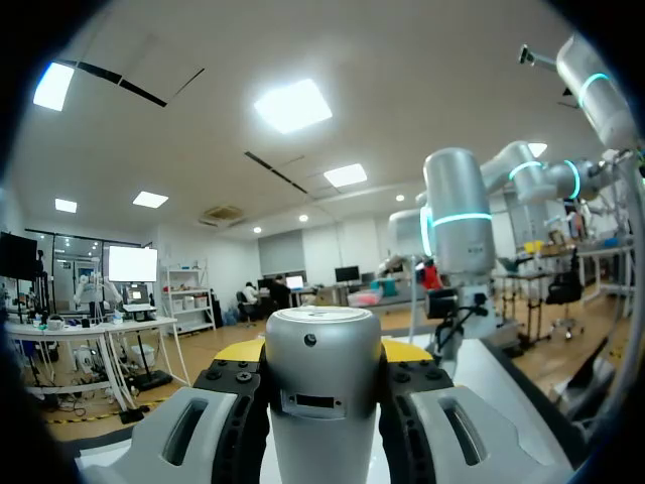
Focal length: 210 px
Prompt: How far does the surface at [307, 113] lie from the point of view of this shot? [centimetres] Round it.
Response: 179 cm

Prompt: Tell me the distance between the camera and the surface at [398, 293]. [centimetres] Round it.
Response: 203 cm

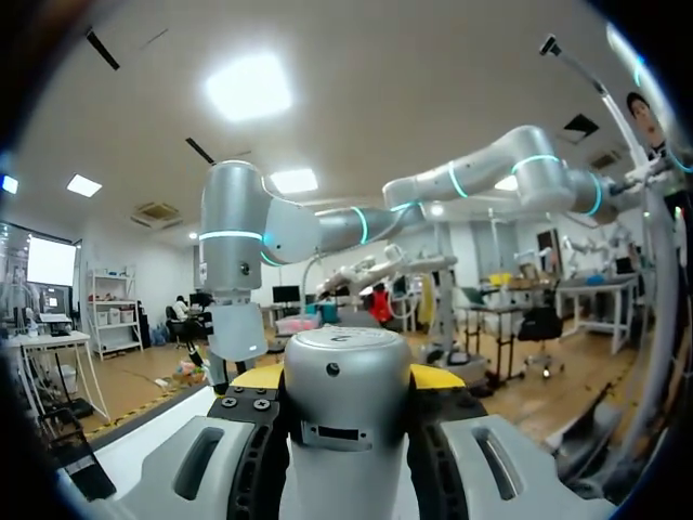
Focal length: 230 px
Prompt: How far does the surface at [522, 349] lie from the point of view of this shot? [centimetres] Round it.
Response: 219 cm

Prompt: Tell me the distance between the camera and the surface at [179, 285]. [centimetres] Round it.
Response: 463 cm

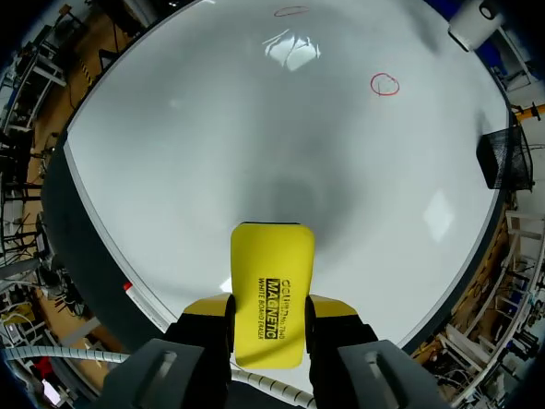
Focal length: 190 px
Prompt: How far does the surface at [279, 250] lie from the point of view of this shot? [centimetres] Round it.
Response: 11 cm

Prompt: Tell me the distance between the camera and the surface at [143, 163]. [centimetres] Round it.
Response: 17 cm

